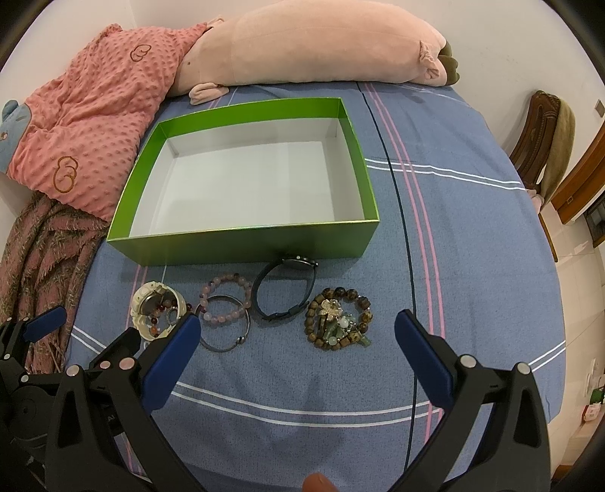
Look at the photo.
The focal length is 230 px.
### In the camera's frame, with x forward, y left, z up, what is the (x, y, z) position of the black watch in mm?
(231, 4, -15)

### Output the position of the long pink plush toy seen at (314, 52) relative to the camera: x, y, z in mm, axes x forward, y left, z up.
(332, -29, 376)

